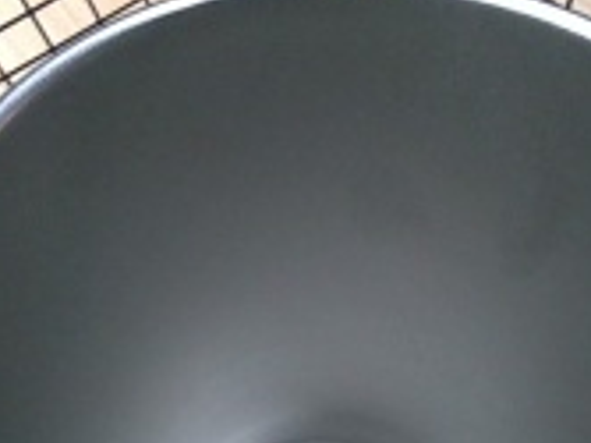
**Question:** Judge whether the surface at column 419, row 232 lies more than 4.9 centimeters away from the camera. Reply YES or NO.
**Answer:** YES.

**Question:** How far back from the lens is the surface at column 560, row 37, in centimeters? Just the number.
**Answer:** 7.9

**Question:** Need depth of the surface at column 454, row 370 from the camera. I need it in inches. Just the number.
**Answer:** 4.4

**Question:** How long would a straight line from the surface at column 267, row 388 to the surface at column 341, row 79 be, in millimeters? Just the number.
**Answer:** 57

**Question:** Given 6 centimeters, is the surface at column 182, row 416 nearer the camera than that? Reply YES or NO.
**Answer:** NO.

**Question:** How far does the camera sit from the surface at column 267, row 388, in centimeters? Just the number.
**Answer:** 12.4

